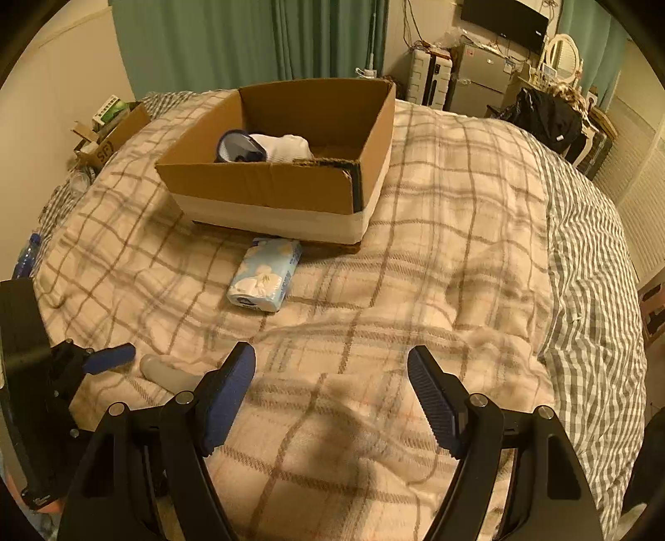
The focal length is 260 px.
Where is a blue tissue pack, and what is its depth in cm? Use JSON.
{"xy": [266, 279], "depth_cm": 22.5}
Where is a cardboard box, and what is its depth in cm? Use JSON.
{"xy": [266, 183], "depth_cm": 18.7}
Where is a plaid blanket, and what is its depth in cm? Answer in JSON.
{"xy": [436, 249], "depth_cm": 24.0}
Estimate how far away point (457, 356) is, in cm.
17.2
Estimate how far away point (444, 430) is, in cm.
6.8
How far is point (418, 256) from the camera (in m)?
0.237
